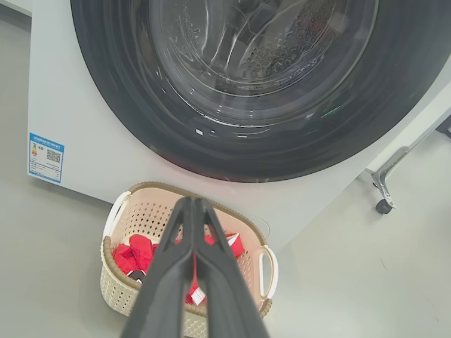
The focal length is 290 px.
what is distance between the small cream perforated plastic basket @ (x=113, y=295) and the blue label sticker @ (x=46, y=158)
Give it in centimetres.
Roughly 29.8 centimetres
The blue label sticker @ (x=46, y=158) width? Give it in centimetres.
Roughly 6.9 centimetres
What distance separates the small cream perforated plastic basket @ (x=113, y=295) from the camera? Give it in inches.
Roughly 15.9 inches
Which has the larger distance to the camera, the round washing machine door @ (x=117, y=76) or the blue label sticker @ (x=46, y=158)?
The blue label sticker
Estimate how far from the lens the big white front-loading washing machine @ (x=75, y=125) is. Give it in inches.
Roughly 19.7 inches
